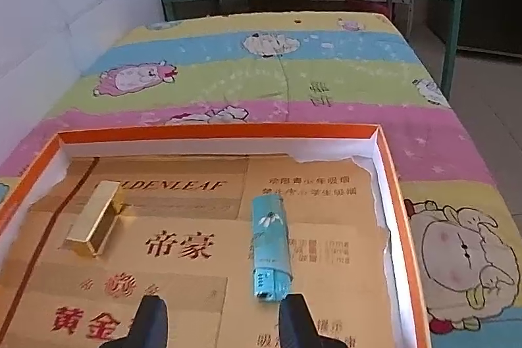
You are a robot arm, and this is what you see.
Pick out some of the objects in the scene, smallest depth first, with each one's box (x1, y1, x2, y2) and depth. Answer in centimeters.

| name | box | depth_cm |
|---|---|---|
| blue cylindrical packet | [251, 193, 292, 302] | 24.8 |
| small gold box | [66, 181, 124, 257] | 27.0 |

